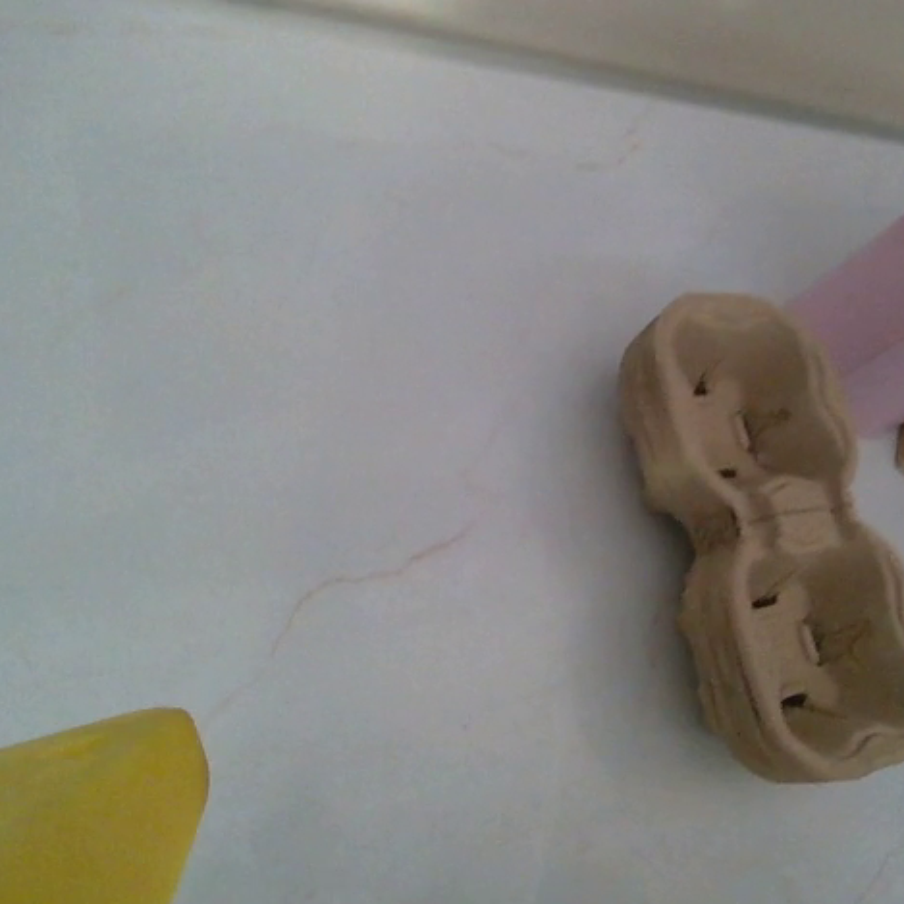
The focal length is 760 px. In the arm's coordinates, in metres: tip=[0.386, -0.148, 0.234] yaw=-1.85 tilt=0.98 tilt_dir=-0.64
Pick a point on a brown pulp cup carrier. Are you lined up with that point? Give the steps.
Brown pulp cup carrier: pixel (818, 664)
Where the gripper would land if lowered vertically: (302, 798)
Gap right in the image ~ 0.221 m
Gap up in the image ~ 0.057 m
Image right, in the arm's axes = (cos(yaw), sin(yaw)) = (cos(-1.85), sin(-1.85)) = (-0.276, -0.961)
Image up, in the arm's axes = (-sin(yaw), cos(yaw)) = (0.961, -0.276)
Move = gap right * image right + gap up * image up = 0.221 * (-0.276, -0.961) + 0.057 * (0.961, -0.276) = (-0.006, -0.228) m
Target = tip + move = (0.386, -0.148) + (-0.006, -0.228) = (0.380, -0.376) m
Distance to move = sqrt((-0.006)**2 + (-0.228)**2) = 0.228 m
Lined up (within 0.02 m)? 0.228 >= 0.02, so no
